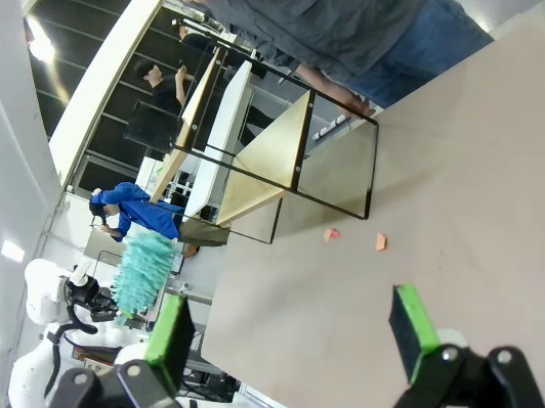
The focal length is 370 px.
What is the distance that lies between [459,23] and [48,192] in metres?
5.196

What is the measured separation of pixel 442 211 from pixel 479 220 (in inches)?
2.87

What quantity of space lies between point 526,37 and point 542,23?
36 mm

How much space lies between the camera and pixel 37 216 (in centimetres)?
424.3

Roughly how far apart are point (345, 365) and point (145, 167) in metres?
4.285

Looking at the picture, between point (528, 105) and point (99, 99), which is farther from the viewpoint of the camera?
point (99, 99)

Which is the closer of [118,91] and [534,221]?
[534,221]

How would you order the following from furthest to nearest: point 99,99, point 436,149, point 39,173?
1. point 99,99
2. point 39,173
3. point 436,149

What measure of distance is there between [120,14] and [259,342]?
18.659ft

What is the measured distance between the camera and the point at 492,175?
0.416 metres

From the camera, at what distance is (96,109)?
15.279 ft

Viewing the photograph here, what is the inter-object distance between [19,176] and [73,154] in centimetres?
139.2

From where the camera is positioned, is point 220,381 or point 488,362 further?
point 220,381

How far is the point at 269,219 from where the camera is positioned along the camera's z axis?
1.053 m

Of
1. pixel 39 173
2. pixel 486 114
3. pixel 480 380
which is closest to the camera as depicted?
pixel 480 380

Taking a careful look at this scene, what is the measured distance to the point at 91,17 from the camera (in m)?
4.728

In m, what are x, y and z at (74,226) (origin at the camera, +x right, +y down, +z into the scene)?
(-2.918, 0.345, 4.881)

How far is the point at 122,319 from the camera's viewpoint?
34.60 inches

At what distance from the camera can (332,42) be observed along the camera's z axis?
71.6cm

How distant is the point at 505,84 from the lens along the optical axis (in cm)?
42.5

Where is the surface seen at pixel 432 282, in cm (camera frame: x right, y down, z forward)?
(21.6, 10.7, 45.6)

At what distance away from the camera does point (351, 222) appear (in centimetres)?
68.2

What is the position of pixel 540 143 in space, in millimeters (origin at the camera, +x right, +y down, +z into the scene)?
(322, -71, 356)
